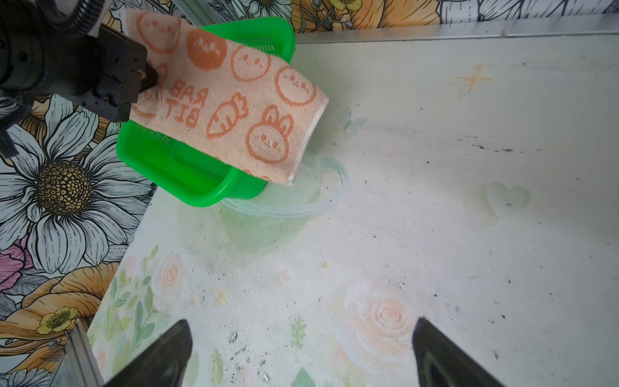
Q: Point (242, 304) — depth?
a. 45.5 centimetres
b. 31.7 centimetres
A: b
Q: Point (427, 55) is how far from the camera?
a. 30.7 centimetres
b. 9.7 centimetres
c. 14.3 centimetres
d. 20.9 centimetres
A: a
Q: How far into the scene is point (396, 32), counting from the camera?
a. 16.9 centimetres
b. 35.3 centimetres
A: b
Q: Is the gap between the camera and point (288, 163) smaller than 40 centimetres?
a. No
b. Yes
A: b
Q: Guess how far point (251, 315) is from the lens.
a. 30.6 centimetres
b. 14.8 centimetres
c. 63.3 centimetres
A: a
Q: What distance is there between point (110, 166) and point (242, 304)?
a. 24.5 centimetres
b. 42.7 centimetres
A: b
